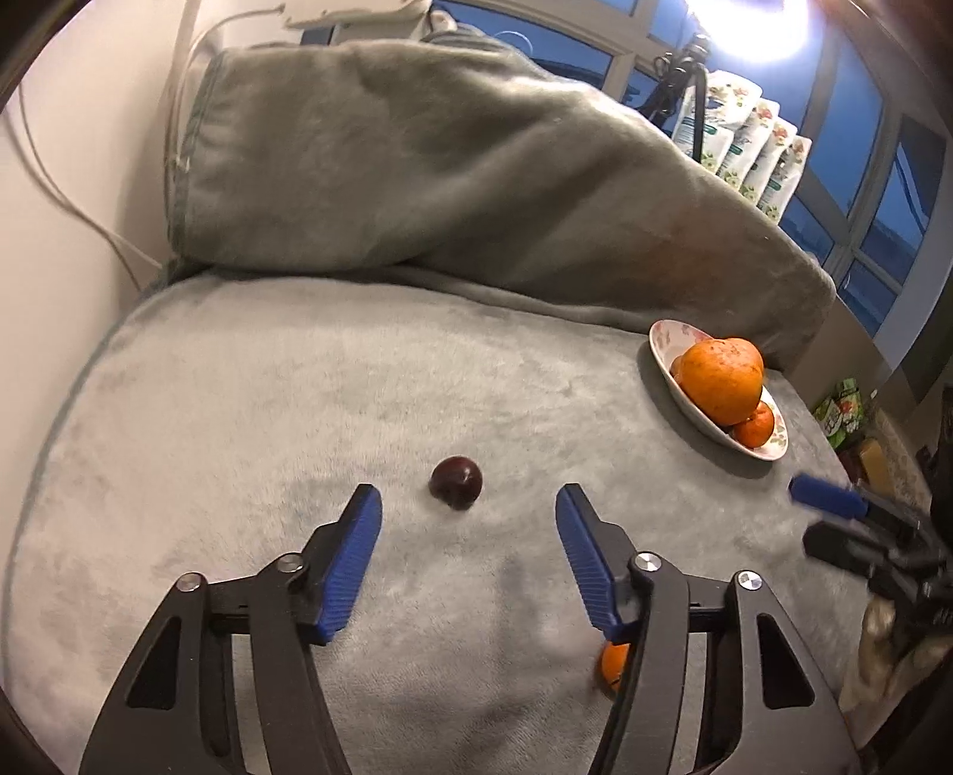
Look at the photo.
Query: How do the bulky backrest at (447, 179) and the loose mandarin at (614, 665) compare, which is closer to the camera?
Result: loose mandarin
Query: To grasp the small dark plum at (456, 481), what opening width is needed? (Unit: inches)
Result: 0.9
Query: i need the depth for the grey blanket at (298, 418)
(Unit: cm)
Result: 17.4
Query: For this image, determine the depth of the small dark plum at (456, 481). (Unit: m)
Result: 0.161
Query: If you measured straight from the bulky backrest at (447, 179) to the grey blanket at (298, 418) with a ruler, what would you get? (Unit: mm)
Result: 188
